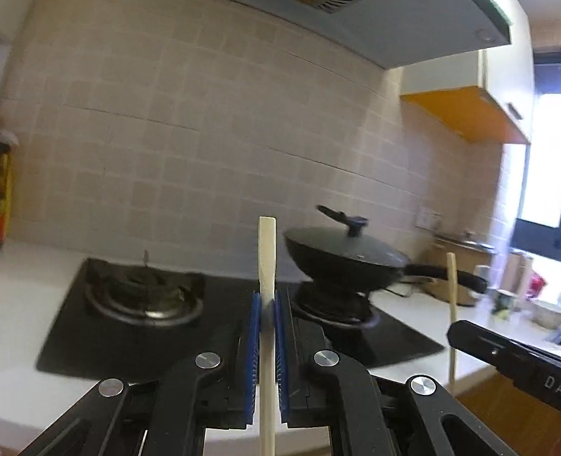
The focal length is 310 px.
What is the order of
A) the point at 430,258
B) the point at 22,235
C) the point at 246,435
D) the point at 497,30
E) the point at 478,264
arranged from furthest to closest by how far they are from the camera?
the point at 430,258 → the point at 478,264 → the point at 22,235 → the point at 497,30 → the point at 246,435

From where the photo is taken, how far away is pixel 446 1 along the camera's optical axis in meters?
0.494

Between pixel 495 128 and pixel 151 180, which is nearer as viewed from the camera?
pixel 151 180

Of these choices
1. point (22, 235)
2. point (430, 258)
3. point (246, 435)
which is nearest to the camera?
point (246, 435)

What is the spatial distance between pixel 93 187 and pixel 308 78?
0.685 metres

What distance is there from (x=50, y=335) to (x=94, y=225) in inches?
17.39

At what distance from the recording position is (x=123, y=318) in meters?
0.426

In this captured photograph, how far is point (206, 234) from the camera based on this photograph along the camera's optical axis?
0.831 metres

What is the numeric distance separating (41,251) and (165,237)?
13.32 inches

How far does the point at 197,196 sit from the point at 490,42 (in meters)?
0.907

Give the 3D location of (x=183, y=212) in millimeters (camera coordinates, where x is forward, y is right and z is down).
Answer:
(791, -255, -40)

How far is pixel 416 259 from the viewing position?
1.229m

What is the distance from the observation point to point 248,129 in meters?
0.821

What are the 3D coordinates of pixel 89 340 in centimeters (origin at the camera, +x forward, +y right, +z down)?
(34.4, -25.7, 15.4)

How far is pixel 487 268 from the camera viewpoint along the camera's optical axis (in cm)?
96.0

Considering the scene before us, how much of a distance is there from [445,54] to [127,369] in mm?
1058

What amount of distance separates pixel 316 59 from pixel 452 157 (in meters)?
0.780

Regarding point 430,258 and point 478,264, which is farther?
point 430,258

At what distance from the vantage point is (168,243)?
790 mm

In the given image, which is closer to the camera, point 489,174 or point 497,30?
point 497,30

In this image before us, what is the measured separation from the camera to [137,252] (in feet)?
2.482

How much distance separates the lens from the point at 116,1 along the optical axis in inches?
22.65

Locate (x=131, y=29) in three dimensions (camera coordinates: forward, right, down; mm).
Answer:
(618, -385, -519)
